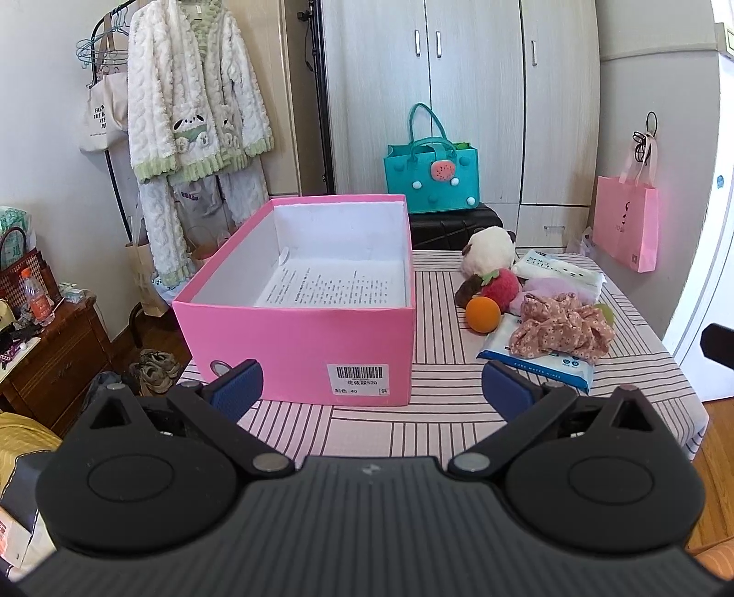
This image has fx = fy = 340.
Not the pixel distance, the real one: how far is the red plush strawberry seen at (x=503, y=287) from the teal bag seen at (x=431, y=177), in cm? About 70.8 centimeters apart.
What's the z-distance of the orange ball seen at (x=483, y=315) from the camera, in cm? Depth: 36.5 centimeters.
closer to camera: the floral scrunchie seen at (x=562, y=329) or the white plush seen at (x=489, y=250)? Pretty sure it's the floral scrunchie.
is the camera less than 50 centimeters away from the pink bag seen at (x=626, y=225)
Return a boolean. false
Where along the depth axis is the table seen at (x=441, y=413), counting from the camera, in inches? The camera is 11.2 inches from the table seen at (x=441, y=413).
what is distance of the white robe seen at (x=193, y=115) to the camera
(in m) Estimated at 0.814 meters.
